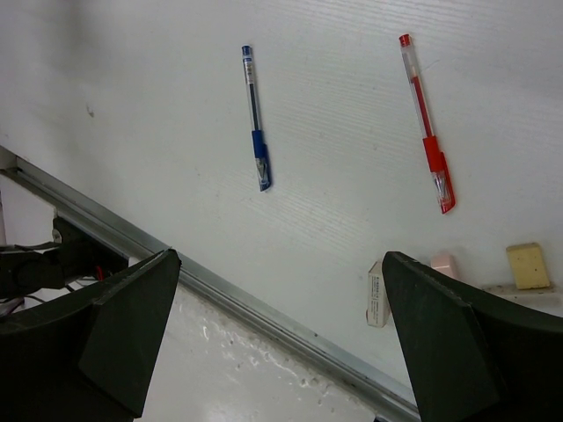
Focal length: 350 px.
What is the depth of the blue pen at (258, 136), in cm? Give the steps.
Actual size ≈ 14.7 cm
Opposite edges: (245, 45), (266, 189)
Size in pixels = √((266 - 245)² + (189 - 45)²) = 146 px
Distance = focal length × actual size / size in pixels = 350 × 14.7 / 146 = 35.2 cm
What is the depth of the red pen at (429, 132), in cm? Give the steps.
Actual size ≈ 14.7 cm
Opposite edges: (405, 34), (449, 210)
Size in pixels = √((449 - 405)² + (210 - 34)²) = 181 px
Distance = focal length × actual size / size in pixels = 350 × 14.7 / 181 = 28.4 cm
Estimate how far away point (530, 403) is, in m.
0.06
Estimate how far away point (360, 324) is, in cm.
36.3
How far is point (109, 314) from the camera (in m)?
0.09
